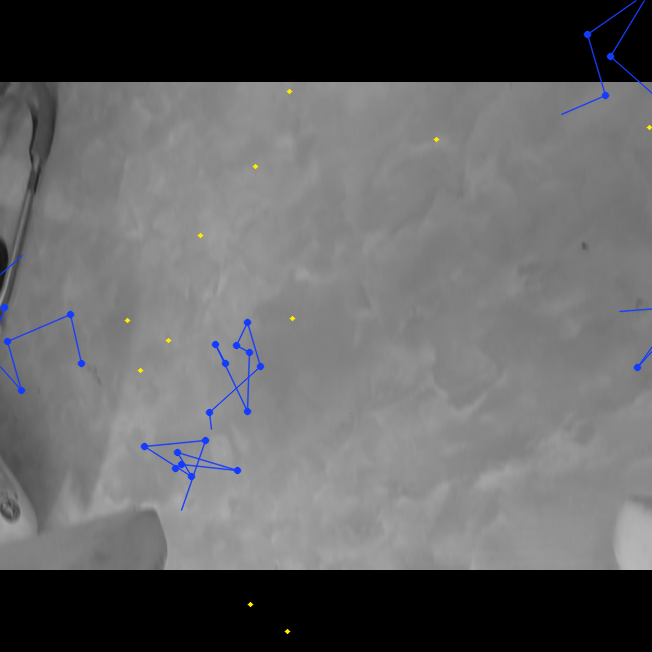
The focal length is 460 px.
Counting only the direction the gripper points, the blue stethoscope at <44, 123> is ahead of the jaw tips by 0.267 m.
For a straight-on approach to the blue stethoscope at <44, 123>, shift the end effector 0.226 m to the left and 0.081 m up.
